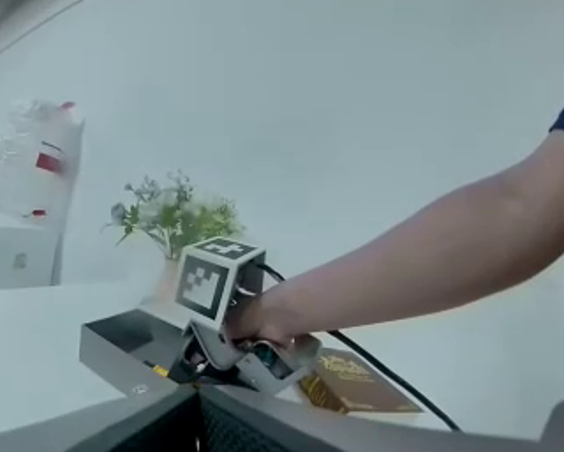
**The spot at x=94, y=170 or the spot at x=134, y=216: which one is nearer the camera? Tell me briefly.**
the spot at x=134, y=216

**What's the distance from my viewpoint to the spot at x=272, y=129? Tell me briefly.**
The camera is 720 mm from the spot at x=272, y=129.

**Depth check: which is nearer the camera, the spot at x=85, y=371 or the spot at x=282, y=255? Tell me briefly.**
The spot at x=85, y=371.

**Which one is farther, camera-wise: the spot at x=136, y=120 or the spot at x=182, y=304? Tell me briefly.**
The farther one is the spot at x=136, y=120.

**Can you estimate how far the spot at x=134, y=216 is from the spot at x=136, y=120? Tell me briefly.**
roughly 490 mm

